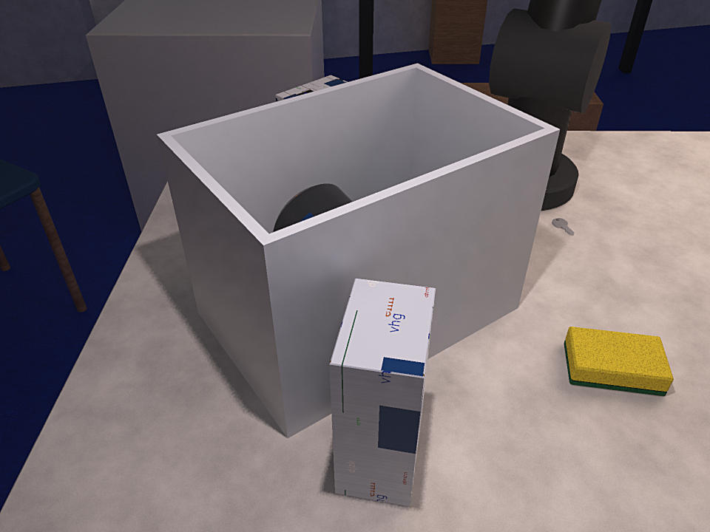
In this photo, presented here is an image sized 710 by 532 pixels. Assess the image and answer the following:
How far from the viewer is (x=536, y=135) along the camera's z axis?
521mm

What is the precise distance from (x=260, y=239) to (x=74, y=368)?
322 millimetres

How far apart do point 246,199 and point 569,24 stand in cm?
43.7

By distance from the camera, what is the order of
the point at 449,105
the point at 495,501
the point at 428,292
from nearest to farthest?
the point at 428,292
the point at 495,501
the point at 449,105

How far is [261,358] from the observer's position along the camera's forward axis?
510mm

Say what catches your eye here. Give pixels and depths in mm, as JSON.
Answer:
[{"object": "sponge", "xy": [617, 361], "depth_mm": 573}, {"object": "key", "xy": [562, 225], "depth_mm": 789}]

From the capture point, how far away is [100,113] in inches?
113.94

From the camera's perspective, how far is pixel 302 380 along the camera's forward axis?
50.3 centimetres

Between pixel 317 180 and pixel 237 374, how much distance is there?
0.736ft

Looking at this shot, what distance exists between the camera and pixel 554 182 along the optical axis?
32.01 inches

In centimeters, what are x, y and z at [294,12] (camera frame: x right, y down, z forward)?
(-18.6, -78.0, 182.0)

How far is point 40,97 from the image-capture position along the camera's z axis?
119.71 inches

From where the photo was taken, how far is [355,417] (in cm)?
42.3

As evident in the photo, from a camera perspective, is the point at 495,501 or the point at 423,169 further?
the point at 423,169

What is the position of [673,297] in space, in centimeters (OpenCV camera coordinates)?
(36.8, 3.6, 68.3)

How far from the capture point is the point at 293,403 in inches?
20.20

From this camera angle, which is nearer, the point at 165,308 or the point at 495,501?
the point at 495,501

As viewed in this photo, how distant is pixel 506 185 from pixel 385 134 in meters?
0.193
